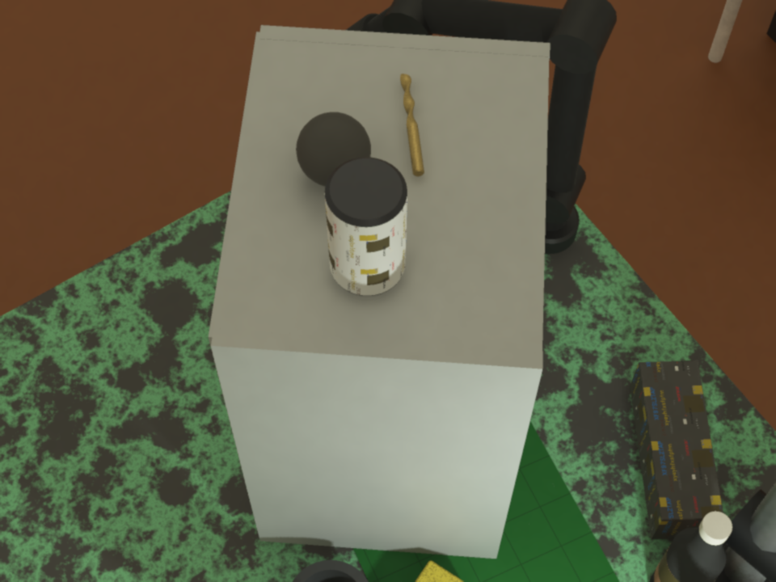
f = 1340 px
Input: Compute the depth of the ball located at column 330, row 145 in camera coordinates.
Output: ~1.15 meters.
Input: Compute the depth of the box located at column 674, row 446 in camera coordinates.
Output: ~1.57 meters.
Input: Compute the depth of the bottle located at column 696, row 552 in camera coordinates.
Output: ~1.40 meters.
